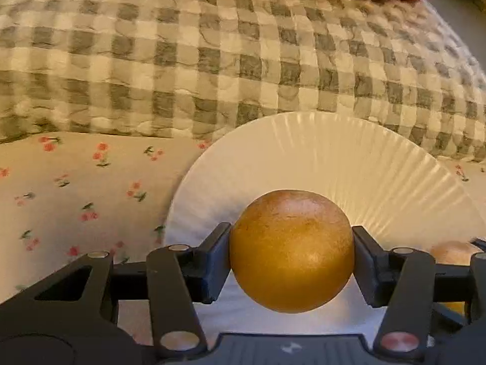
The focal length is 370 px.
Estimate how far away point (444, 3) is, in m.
1.827
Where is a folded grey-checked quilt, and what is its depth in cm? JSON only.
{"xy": [202, 54], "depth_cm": 25.1}
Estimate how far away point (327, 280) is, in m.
0.122
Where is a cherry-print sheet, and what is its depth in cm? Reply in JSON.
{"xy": [27, 205], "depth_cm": 19.5}
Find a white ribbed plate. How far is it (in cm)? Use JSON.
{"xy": [352, 165], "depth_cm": 25.6}
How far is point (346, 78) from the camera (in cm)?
28.8
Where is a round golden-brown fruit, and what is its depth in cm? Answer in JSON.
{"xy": [292, 250], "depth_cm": 12.2}
